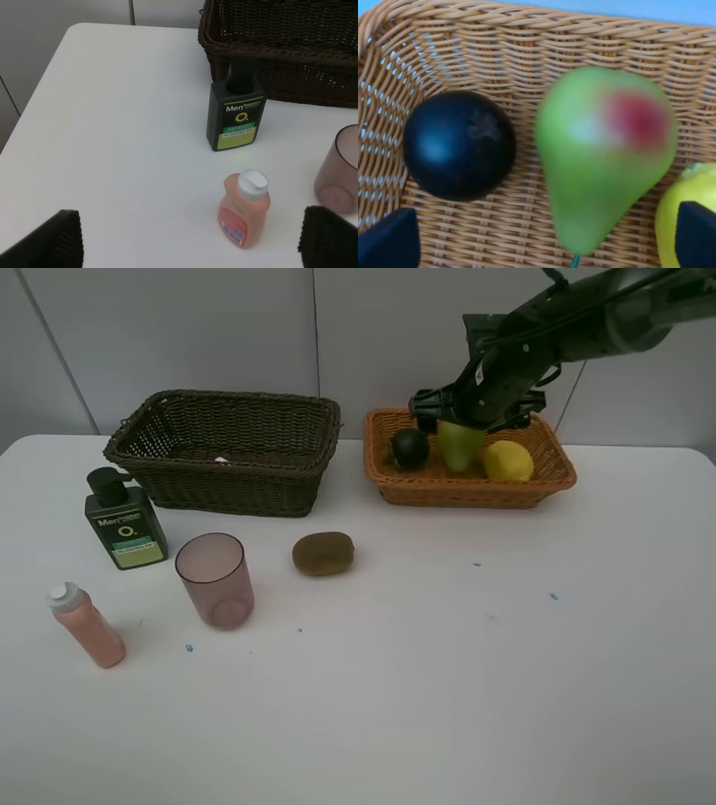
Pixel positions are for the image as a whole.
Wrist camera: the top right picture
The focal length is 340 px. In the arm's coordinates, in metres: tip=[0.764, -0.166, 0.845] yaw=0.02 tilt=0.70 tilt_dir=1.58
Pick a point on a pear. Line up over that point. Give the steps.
Pear: pixel (604, 156)
Where the gripper would land: (543, 231)
Error right in the image ≈ 0.028 m
Error up in the image ≈ 0.032 m
Image right, in the arm's axes = (cos(yaw), sin(yaw)) = (cos(0.02), sin(0.02)) = (1.000, 0.020)
Image up, in the arm's axes = (-sin(yaw), cos(yaw)) = (-0.020, 1.000)
Move = error right × image right + error up × image up = 0.028 × (1.000, 0.020) + 0.032 × (-0.020, 1.000) = (0.027, 0.033) m
New position = tip + move = (0.764, -0.166) + (0.027, 0.033) = (0.791, -0.133) m
Length of the move = √(0.027² + 0.033²) = 0.043 m
Lined up before the move (within 0.02 m)? 0.043 ≥ 0.02, so no
